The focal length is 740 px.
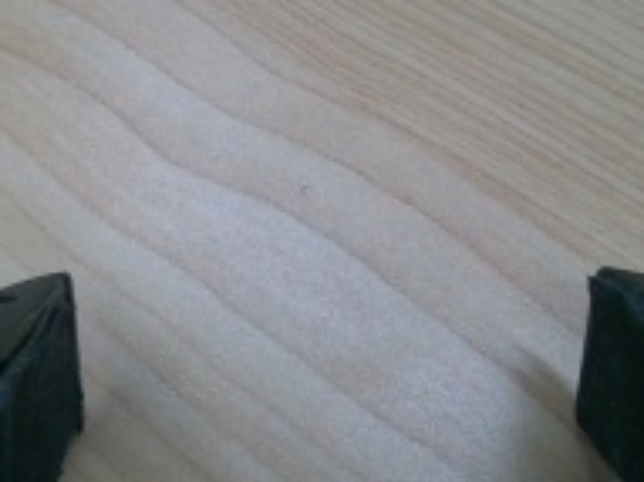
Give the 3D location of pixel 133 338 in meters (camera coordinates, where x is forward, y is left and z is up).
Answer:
(0.108, 0.028, -0.015)

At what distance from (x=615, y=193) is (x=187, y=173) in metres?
0.073

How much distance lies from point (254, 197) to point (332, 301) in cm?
2.3

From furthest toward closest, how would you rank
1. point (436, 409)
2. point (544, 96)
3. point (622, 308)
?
point (544, 96)
point (436, 409)
point (622, 308)

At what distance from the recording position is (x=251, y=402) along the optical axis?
4.10 inches

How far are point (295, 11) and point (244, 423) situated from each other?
0.084 metres

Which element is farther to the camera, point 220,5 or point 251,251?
point 220,5

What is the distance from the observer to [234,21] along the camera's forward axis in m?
0.145

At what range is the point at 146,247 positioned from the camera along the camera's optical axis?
0.381ft

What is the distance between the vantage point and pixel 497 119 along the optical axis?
0.443ft

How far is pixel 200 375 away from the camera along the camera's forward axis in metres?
0.106

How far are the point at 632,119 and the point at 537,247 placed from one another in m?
0.035

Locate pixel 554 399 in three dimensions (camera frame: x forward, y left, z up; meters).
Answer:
(0.107, -0.033, -0.023)

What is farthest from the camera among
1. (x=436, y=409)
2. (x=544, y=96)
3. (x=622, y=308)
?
(x=544, y=96)

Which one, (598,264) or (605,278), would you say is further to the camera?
(598,264)

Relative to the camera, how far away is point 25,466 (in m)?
0.068

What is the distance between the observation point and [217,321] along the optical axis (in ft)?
0.362

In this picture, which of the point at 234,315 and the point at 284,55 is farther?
the point at 284,55

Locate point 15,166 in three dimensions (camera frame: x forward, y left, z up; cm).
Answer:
(12.3, 5.3, 1.3)

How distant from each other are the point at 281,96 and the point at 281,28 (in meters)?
0.017

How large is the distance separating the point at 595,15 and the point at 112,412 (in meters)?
0.119

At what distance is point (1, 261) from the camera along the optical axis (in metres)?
0.113

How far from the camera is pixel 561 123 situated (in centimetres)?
13.5
